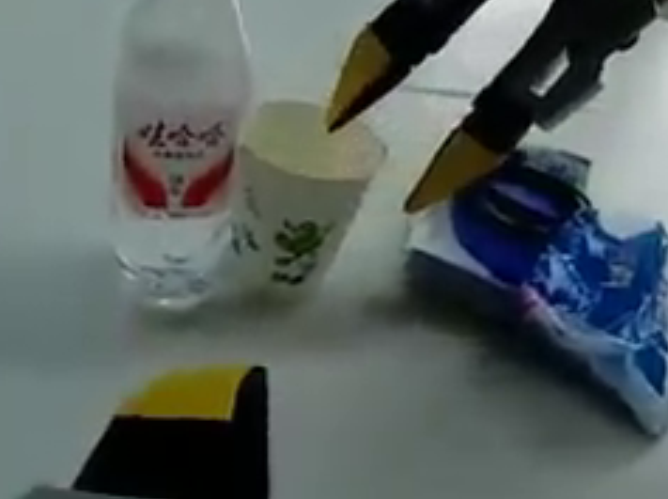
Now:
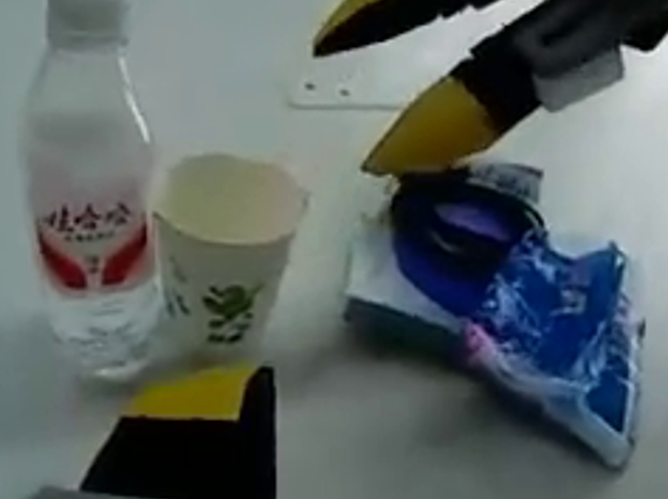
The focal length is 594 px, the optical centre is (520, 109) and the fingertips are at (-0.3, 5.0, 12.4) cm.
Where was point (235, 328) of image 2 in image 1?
[300, 268]
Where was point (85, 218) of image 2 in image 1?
[179, 135]
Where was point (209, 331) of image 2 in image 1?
[275, 269]
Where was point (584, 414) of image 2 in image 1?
[630, 374]
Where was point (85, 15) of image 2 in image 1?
out of view
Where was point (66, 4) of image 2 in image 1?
out of view
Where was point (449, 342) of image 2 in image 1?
[505, 299]
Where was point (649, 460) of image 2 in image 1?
out of view
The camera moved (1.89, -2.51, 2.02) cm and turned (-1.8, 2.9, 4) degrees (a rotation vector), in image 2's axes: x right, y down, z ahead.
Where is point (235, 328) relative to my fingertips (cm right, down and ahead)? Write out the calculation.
In image 1: (300, 268)
Lens distortion: too large to triangulate
Estimated depth ≈ 23.2 cm
Right of the camera ≈ -12.9 cm
Down from the camera ≈ 9.9 cm
From the fingertips = (right, down, depth) − fingertips = (-12.9, 9.9, 23.2) − (-0.3, 5.0, 12.4) = (-12.6, 4.9, 10.8) cm
Would closing now pinch that exact spot? no
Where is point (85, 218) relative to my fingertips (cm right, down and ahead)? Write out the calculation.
In image 1: (179, 135)
Lens distortion: too large to triangulate
Estimated depth ≈ 16.3 cm
Right of the camera ≈ -15.1 cm
Down from the camera ≈ 3.8 cm
From the fingertips = (right, down, depth) − fingertips = (-15.1, 3.8, 16.3) − (-0.3, 5.0, 12.4) = (-14.8, -1.2, 3.9) cm
Would closing now pinch that exact spot? no
